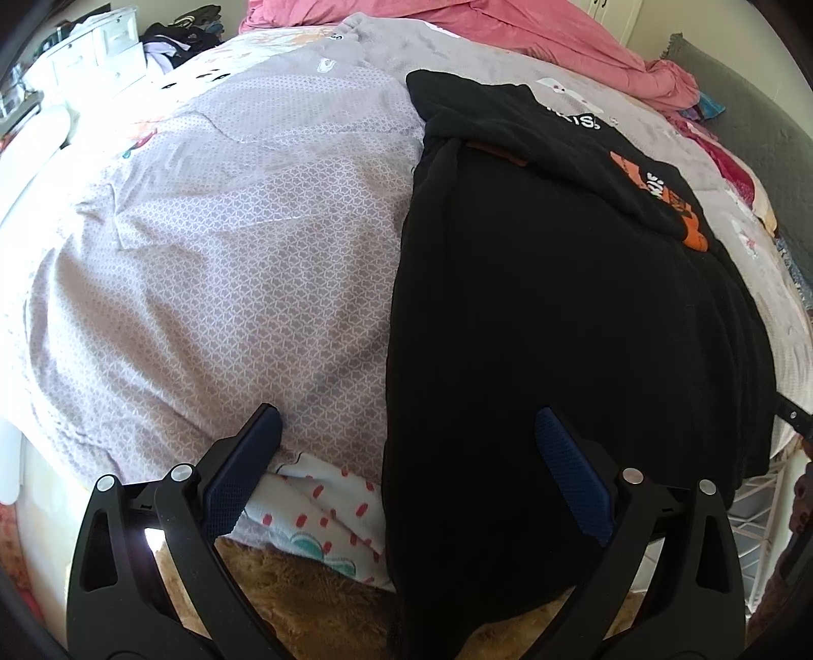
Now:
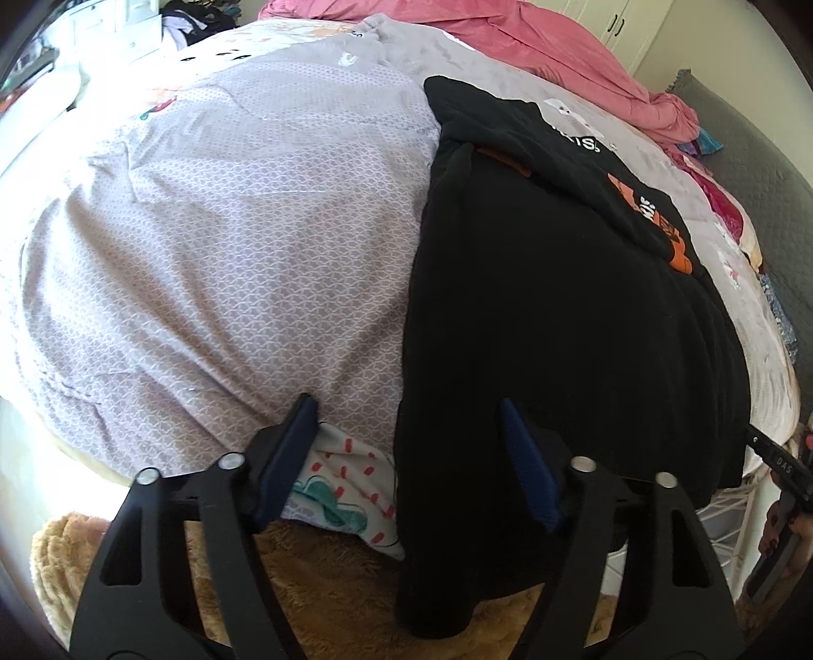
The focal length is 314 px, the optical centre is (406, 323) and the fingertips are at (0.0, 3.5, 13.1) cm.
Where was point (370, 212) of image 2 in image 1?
[347, 236]
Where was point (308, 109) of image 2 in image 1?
[285, 125]
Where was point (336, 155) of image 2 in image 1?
[308, 176]
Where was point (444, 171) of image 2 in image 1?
[427, 175]
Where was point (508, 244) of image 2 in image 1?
[501, 249]
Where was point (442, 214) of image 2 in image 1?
[424, 224]
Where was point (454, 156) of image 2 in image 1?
[438, 156]
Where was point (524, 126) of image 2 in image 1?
[515, 112]
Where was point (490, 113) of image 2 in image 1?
[477, 103]
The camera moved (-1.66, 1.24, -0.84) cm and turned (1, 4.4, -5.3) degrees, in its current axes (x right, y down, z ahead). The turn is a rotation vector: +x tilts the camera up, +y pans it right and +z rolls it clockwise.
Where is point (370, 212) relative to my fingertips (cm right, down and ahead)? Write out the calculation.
Match in image 1: (347, 236)
Lens distortion: small
Without the rotation = (347, 236) rotated by (-1, -4.4, 5.3) degrees = (330, 234)
Shift in x = 330 − 370 = -40 px
Pixels from centre = 330 − 406 = -76 px
Depth = (focal length × move right − pixels from centre × move ahead) / shift = (314 × (-1.66) − (-76) × (-0.84)) / (-40) = (-521.24 − 63.84) / (-40) = -585.08 / (-40) = 14.6 cm
Right of the camera ≈ -1.7 cm
Down from the camera ≈ -5.5 cm
Offset = (right, down, depth) − fingertips = (-1.7, -5.5, 14.6) − (0.0, 3.5, 13.1) = (-1.7, -9.0, 1.5) cm
Would closing now pinch that exact spot? no
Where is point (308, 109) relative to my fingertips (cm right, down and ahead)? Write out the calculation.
Match in image 1: (285, 125)
Lens distortion: large, but it has little effect on this depth
Without the rotation = (285, 125) rotated by (-1, -4.4, 5.3) degrees = (277, 115)
Shift in x = 277 − 308 = -31 px
Pixels from centre = 277 − 406 = -129 px
Depth = (focal length × move right − pixels from centre × move ahead) / shift = (314 × (-1.66) − (-129) × (-0.84)) / (-31) = (-521.24 − 108.36) / (-31) = -629.6 / (-31) = 20.3 cm
Right of the camera ≈ -8.0 cm
Down from the camera ≈ -17.5 cm
Offset = (right, down, depth) − fingertips = (-8.0, -17.5, 20.3) − (0.0, 3.5, 13.1) = (-8.0, -21.0, 7.2) cm
Would closing now pinch that exact spot? no
